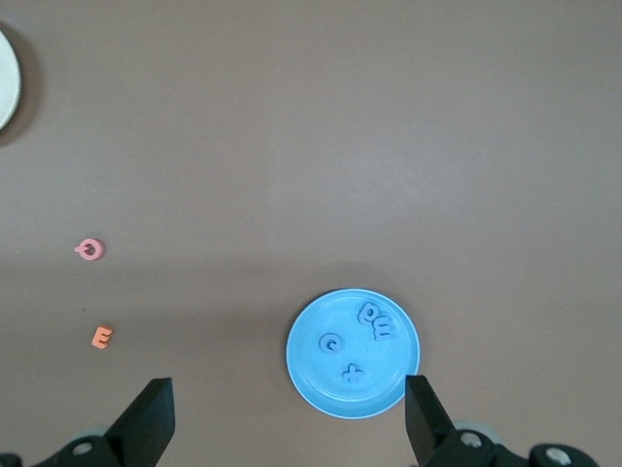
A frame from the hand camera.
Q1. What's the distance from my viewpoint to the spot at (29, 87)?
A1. 59.4 centimetres

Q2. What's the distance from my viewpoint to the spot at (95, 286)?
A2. 60.6 centimetres

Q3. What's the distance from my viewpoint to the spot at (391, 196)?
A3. 59.3 centimetres

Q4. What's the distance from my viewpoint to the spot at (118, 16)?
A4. 58.7 centimetres

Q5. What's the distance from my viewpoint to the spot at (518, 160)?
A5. 58.7 centimetres

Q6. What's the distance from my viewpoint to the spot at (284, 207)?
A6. 59.6 centimetres

